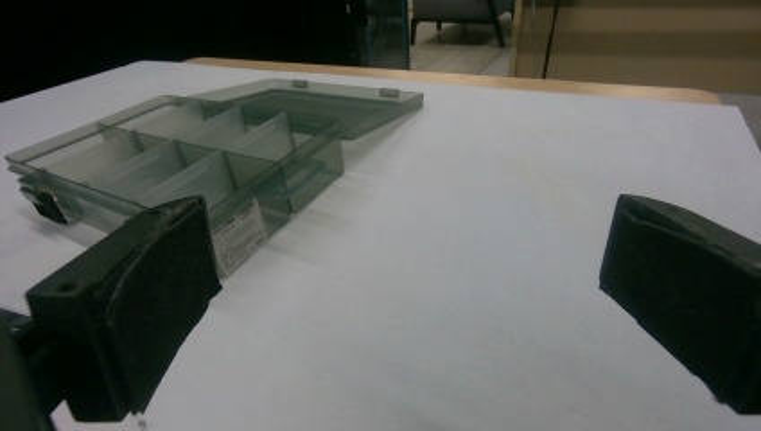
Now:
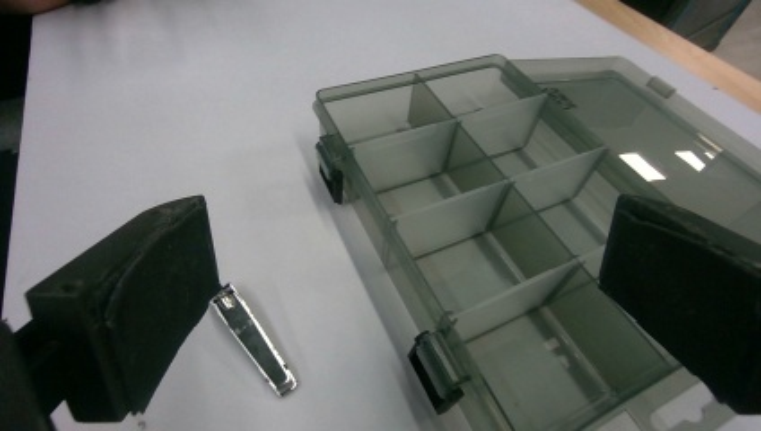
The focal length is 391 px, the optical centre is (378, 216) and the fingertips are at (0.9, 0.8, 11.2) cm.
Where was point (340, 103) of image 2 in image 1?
[40, 159]
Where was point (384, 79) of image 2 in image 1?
[70, 134]
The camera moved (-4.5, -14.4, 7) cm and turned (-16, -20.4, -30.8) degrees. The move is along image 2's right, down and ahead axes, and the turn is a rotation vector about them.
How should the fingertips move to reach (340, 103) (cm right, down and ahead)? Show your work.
Same point in image 1: (40, 159)
Lens distortion: small
Corrected for the turn = (40, 159) rotated by (16, 20.4, 30.8) degrees = (295, -59)
Shift in y = -59 - 103 = -162 px
Pixels from centre = -59 - 216 = -275 px
Depth = (focal length * move down - pixels from centre * move ahead) / shift = (391 * (-14.4) - (-275) * 7) / (-162) = (-5630.4 - (-1925)) / (-162) = -3705.4 / (-162) = 22.9 cm
Right of the camera = (x - centre x) * depth / focal length = (340 - 378) * 22.9 / 391 = -2.2 cm
Down from the camera = (y - centre y) * depth / focal length = (103 - 216) * 22.9 / 391 = -6.6 cm
Offset = (right, down, depth) - fingertips = (-2.2, -6.6, 22.9) - (0.9, 0.8, 11.2) = (-3.1, -7.4, 11.7) cm
Would the fingertips close on that exact spot? no
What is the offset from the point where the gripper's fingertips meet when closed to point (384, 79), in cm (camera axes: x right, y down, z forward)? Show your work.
Same point in image 1: (70, 134)
Lens distortion: small
Corrected for the turn = (70, 134) rotated by (16, 20.4, 30.8) degrees = (326, -74)
Shift in y = -74 - 79 = -153 px
Pixels from centre = -74 - 216 = -290 px
Depth = (focal length * move down - pixels from centre * move ahead) / shift = (391 * (-14.4) - (-290) * 7) / (-153) = (-5630.4 - (-2030)) / (-153) = -3600.4 / (-153) = 23.5 cm
Right of the camera = (x - centre x) * depth / focal length = (384 - 378) * 23.5 / 391 = 0.4 cm
Down from the camera = (y - centre y) * depth / focal length = (79 - 216) * 23.5 / 391 = -8.2 cm
Offset = (right, down, depth) - fingertips = (0.4, -8.2, 23.5) - (0.9, 0.8, 11.2) = (-0.5, -9.0, 12.3) cm
Would the fingertips close on that exact spot? no
